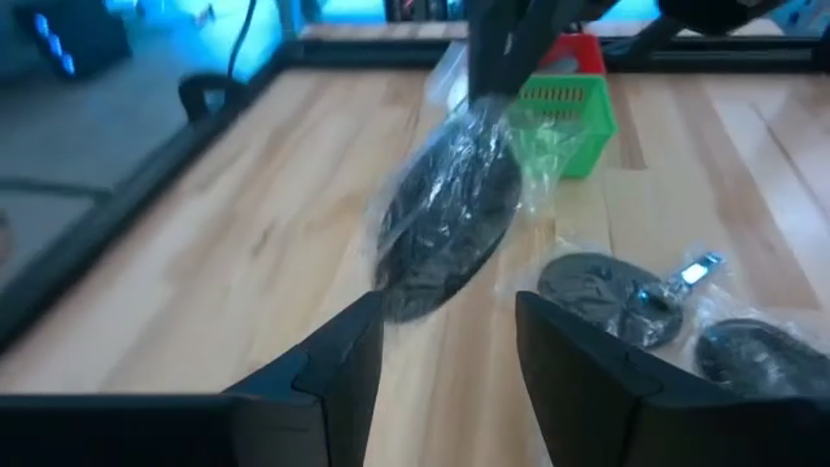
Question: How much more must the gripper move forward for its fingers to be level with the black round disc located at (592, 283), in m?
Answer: 0.178 m more.

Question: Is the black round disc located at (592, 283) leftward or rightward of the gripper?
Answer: Right, no doubt.

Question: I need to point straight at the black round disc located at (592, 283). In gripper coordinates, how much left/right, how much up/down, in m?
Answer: It's 0.115 m to the right and 0.079 m down.

